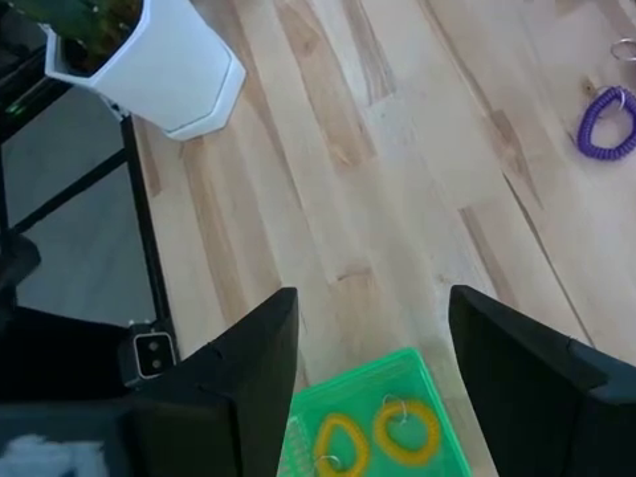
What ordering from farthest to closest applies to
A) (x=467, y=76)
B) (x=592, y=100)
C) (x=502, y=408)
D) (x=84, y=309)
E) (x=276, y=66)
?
(x=84, y=309), (x=276, y=66), (x=467, y=76), (x=592, y=100), (x=502, y=408)

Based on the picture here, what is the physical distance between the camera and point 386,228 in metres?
0.38

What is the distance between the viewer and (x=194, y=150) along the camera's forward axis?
1.648 ft

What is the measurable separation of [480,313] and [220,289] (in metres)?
0.39

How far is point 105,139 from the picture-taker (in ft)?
6.38

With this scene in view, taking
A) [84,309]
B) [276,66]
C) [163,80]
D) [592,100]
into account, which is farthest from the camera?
[84,309]

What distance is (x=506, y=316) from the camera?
8.5 centimetres

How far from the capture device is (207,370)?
0.07 metres

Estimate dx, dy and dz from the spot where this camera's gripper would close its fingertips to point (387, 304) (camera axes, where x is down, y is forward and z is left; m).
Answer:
(0.038, 0.258, -0.043)

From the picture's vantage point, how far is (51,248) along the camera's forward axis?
1.99 meters

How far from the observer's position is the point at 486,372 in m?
0.09

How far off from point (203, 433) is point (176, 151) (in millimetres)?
504

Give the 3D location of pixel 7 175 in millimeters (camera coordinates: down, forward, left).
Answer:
(-322, 2269, 1584)

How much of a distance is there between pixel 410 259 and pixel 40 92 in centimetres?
61.5

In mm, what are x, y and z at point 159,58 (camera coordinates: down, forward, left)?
(-160, 388, 140)

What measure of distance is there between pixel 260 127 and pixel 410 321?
25.6 centimetres

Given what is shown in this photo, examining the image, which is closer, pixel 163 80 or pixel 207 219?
pixel 163 80

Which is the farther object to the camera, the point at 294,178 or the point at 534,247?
the point at 294,178

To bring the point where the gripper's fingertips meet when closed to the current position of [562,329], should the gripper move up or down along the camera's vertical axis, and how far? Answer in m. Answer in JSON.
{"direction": "down", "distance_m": 0.048}

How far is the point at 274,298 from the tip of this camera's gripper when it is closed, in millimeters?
28

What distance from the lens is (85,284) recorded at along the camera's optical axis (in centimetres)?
183.4

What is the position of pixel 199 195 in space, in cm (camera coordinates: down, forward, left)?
(-4.8, 48.6, 13.1)

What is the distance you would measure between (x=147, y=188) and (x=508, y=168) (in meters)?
0.40

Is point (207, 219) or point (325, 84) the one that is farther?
point (207, 219)

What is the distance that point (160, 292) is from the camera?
48.8 centimetres

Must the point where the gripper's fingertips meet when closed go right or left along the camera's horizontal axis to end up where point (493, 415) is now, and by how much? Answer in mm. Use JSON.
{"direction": "right", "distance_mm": 18}

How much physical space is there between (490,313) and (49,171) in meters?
2.42
